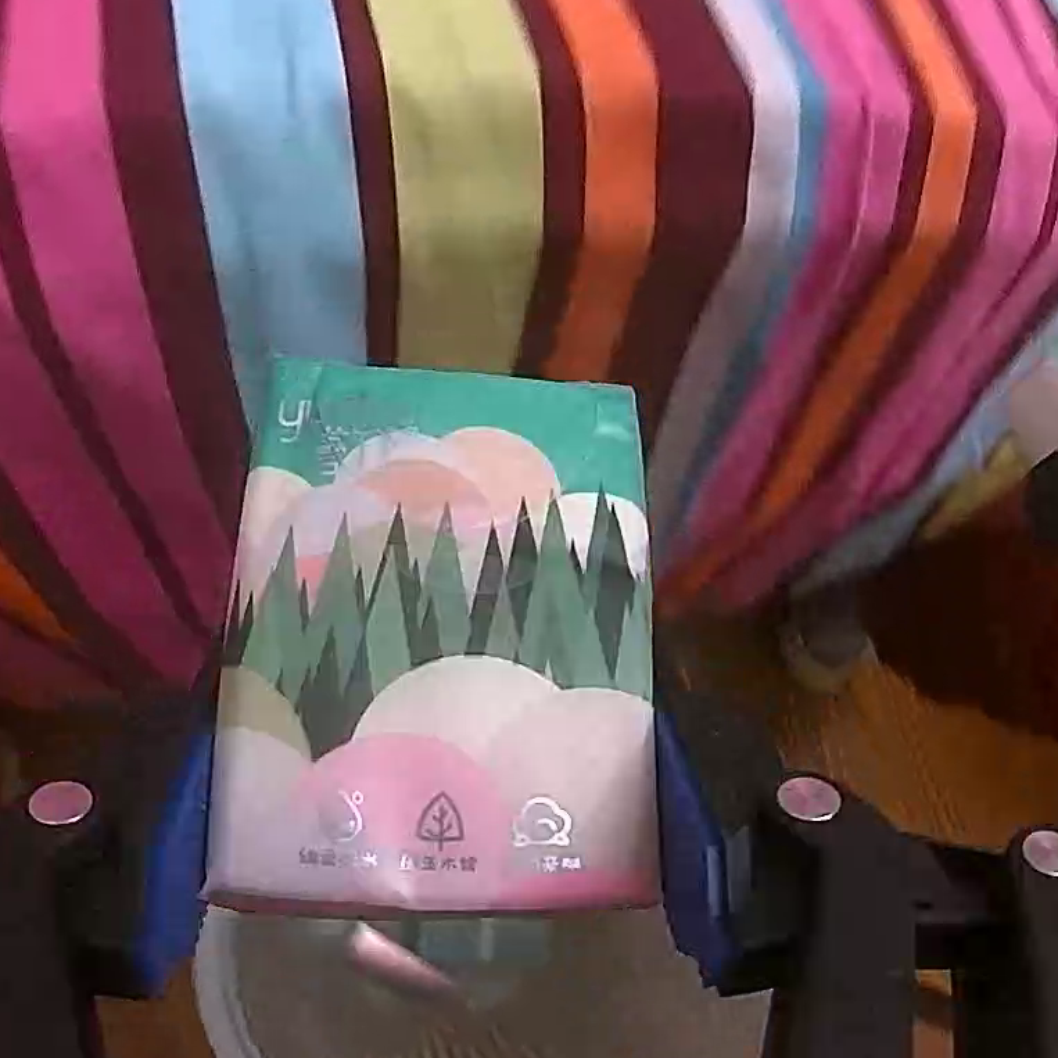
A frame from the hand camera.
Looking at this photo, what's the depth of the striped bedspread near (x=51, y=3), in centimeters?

~14.1 centimeters

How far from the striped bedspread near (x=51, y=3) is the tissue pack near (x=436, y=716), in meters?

~0.148 meters

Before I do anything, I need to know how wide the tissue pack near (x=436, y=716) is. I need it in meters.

~0.049 meters

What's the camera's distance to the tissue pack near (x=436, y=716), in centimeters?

~8.9 centimeters

